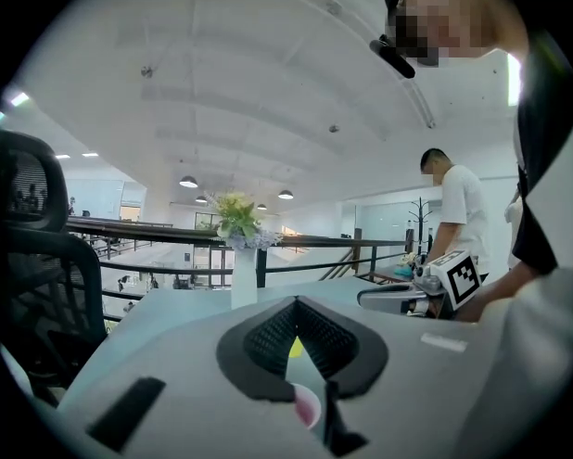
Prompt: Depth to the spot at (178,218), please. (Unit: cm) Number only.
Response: 513.9

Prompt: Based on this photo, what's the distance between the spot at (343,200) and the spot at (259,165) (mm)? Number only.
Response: 3125

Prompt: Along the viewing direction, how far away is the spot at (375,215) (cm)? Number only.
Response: 452.1

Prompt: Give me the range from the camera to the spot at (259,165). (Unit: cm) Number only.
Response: 466.9

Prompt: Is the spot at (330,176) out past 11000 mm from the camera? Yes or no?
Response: no

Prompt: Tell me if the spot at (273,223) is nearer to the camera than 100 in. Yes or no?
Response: no

